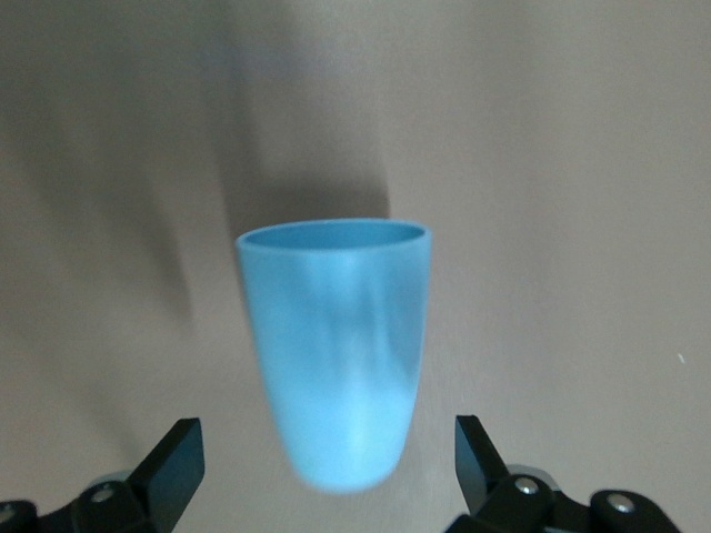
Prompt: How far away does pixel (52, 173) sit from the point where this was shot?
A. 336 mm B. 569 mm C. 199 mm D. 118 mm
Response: C. 199 mm

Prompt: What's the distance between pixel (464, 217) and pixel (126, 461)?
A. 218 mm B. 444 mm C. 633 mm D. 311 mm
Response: A. 218 mm

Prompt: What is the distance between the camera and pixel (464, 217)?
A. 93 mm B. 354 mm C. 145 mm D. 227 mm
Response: D. 227 mm

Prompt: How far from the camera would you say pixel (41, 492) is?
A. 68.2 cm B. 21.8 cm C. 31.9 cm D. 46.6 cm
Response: B. 21.8 cm

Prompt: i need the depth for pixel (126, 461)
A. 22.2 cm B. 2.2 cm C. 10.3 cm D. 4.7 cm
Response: A. 22.2 cm

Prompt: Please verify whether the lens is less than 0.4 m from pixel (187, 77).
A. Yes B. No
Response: A. Yes

